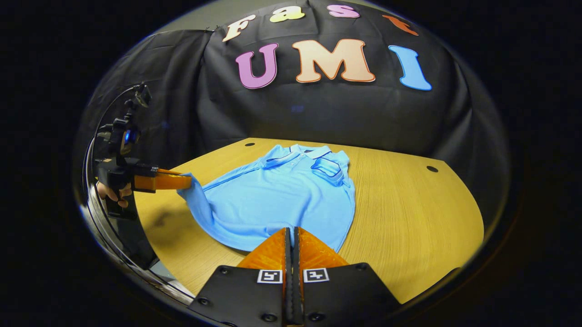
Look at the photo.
<question>Estimate the real-world distance between point (x=363, y=206) and point (x=195, y=105).
(A) 115.4cm (B) 294.1cm (C) 184.2cm</question>
<answer>(A) 115.4cm</answer>
<question>What distance separates point (x=407, y=147) from the camera?
(A) 79.1cm (B) 52.7cm</question>
<answer>(B) 52.7cm</answer>
<question>what depth is point (x=195, y=105) at
(A) 37.1cm (B) 53.6cm (C) 77.3cm</question>
<answer>(C) 77.3cm</answer>
